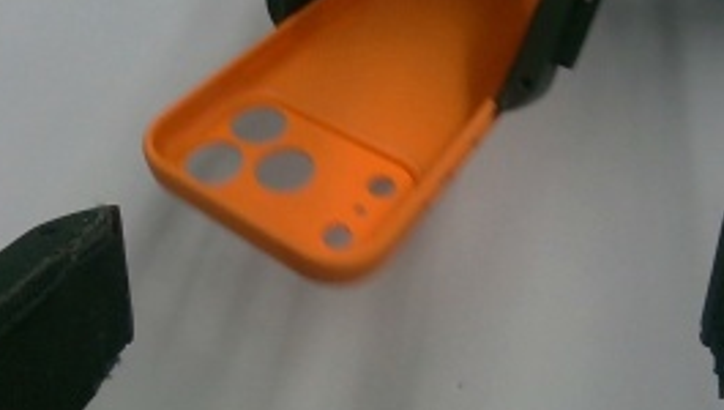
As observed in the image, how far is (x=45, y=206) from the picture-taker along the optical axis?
0.25 meters

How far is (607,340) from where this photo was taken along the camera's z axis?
22.2 cm

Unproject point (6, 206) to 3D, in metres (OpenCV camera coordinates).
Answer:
(-0.148, 0.000, 0.246)

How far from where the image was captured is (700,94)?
0.29m

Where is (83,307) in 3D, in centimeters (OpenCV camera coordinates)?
(-3.5, 1.3, 7.4)

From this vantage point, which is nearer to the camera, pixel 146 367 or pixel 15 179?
pixel 146 367

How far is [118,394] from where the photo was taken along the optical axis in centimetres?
20.6

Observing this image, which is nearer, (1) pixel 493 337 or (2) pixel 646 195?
(1) pixel 493 337

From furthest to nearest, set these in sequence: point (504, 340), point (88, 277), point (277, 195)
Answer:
1. point (504, 340)
2. point (277, 195)
3. point (88, 277)

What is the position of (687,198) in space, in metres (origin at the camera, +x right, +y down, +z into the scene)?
(0.141, -0.003, 0.256)

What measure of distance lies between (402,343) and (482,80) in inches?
3.86

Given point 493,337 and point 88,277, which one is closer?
point 88,277

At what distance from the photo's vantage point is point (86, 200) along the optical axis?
0.25 metres

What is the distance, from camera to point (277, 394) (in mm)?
208

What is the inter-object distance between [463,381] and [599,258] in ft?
0.26

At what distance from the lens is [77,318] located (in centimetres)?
7.2

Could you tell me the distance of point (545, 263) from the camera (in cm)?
23.8

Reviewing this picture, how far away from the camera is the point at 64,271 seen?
0.07m

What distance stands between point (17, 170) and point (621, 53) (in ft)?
0.96

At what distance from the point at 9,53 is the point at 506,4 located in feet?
0.80

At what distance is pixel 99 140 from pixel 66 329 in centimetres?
21.7

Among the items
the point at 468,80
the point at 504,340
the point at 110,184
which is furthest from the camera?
the point at 110,184

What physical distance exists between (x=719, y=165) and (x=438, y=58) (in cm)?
15.5
